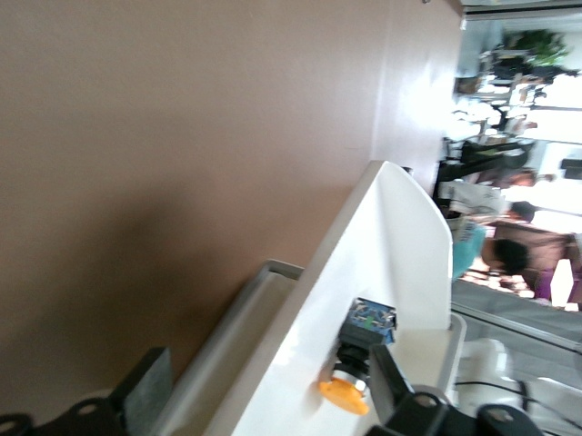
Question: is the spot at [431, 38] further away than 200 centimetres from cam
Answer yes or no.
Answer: no

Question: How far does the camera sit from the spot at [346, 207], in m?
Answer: 0.260 metres

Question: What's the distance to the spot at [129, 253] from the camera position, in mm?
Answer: 342 millimetres

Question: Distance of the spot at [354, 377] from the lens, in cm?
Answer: 26.9 centimetres

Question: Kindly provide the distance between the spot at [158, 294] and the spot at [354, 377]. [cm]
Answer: 23.0 centimetres

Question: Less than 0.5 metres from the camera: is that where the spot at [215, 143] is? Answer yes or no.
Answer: yes

